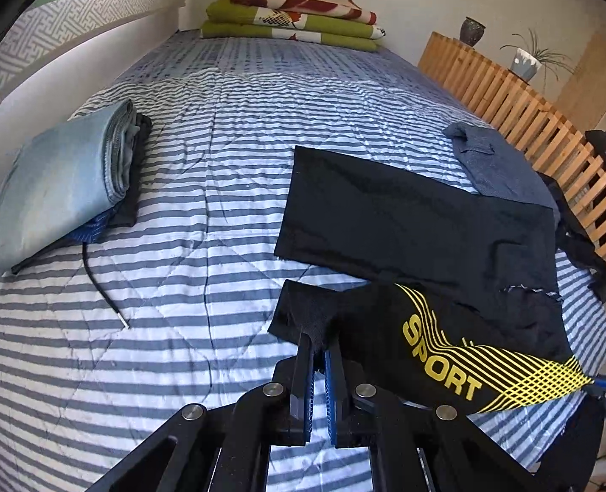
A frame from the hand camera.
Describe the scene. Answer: A black gripper reaches over a bed with a blue-and-white striped cover, close to a pair of black shorts or trousers with yellow lettering. Folded denim lies on the left, and more dark clothing is on the right. At the back are folded green and red textiles, a slatted wooden panel, a dark vase and a potted plant.
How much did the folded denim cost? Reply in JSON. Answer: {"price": null, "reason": "The price can't be told from the photo."}
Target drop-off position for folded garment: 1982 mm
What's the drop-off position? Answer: The drop-off position is 1982 mm.
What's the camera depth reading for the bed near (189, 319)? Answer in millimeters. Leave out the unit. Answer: 207
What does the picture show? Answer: A black gripper is at a dark garment with a yellow print on a striped bed, with other clothes lying around it.
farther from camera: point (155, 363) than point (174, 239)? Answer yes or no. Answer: No.
